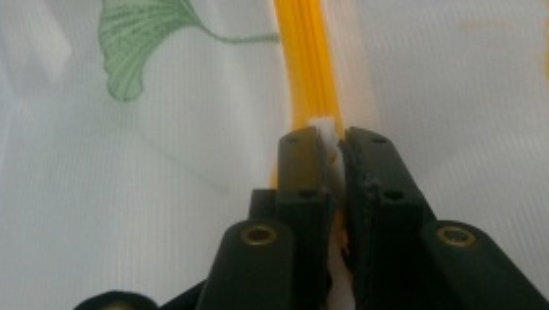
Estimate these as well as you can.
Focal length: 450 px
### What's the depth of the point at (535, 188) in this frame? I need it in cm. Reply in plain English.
The point at (535, 188) sits about 11.2 centimeters away.

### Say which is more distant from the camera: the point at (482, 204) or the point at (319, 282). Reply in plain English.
That's the point at (482, 204).

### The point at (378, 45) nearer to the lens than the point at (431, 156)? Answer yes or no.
no

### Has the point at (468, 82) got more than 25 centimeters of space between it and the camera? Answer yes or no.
no

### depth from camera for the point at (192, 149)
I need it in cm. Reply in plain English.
About 12.5 centimeters from the camera.

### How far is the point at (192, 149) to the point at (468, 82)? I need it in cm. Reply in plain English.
My estimate is 8.5 centimeters.

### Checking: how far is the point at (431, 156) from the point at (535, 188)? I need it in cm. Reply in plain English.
I get 2.7 centimeters.

